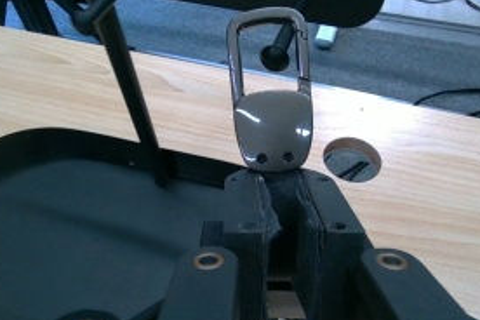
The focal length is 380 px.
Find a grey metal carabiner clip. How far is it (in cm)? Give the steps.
Location: (272, 115)
Edge pixels: (265, 9), (276, 171)
Apparent size = sqrt((276 - 265)^2 + (171 - 9)^2) = 162 px
Real size ≈ 4.5 cm
Depth = focal length * real size / apparent size = 380 * 4.5 / 162 = 10.6 cm
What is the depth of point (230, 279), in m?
0.07
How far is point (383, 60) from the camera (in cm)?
140.9
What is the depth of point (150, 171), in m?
0.31
